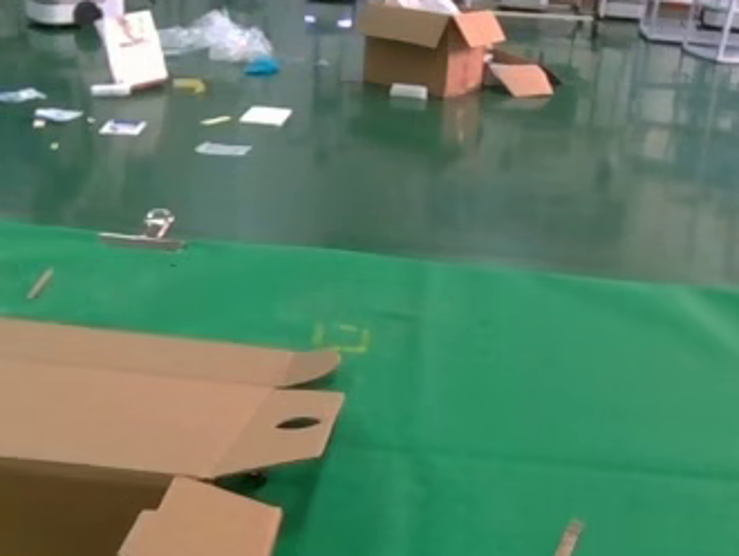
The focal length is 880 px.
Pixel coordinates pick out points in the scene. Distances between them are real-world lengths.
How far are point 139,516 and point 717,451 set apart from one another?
0.351 m

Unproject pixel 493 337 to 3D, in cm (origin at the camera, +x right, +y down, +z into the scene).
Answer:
(9.2, 4.4, 64.7)

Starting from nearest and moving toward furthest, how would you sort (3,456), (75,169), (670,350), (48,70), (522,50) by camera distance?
(3,456), (670,350), (75,169), (48,70), (522,50)

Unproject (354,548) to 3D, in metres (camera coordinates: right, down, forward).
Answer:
(-0.007, 0.135, 0.441)

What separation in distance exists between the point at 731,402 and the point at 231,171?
8.984 feet

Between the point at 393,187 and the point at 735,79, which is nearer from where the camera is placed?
the point at 393,187

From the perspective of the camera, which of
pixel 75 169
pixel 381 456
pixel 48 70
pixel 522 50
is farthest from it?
pixel 522 50

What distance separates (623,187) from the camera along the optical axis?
10.769 ft

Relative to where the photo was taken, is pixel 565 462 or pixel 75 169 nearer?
pixel 565 462

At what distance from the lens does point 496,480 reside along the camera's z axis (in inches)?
19.60

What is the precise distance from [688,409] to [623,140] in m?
3.362

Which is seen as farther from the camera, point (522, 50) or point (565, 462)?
point (522, 50)

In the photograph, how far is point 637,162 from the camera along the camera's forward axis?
3514mm

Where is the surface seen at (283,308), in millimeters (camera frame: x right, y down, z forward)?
(-65, 23, 672)

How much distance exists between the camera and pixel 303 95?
4056 millimetres

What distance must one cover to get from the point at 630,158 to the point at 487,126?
0.648m

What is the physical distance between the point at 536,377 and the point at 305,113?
3340 mm

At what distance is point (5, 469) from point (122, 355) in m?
0.191

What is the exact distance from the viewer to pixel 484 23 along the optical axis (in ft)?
13.834

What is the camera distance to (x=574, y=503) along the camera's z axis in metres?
0.484

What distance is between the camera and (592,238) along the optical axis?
2854 millimetres

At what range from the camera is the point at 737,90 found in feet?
14.738

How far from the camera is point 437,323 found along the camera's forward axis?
66.0 centimetres
